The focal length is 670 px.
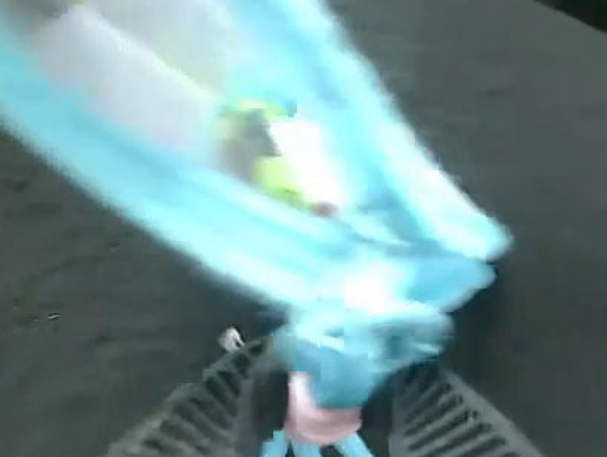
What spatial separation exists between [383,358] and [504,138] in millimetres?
240

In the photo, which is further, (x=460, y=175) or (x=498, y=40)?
(x=498, y=40)

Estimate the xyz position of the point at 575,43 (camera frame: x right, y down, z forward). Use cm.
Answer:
(16.0, -10.9, 38.6)

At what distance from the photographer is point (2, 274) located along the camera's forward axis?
24.6 centimetres

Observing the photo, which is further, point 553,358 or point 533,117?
point 533,117

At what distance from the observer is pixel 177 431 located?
9.7cm

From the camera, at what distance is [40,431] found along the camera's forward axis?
0.691 feet

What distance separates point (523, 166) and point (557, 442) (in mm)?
136

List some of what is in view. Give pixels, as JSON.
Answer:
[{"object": "pouch", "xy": [191, 138]}]

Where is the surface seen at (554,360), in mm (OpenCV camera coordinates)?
(96, 50, 249)

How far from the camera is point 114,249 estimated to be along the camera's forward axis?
10.04 inches

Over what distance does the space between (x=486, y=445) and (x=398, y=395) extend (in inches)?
0.76

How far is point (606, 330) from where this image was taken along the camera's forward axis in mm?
261

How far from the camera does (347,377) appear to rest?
0.111 meters

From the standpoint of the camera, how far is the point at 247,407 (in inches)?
4.10

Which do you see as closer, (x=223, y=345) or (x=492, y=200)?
(x=223, y=345)

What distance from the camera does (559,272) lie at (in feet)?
0.905
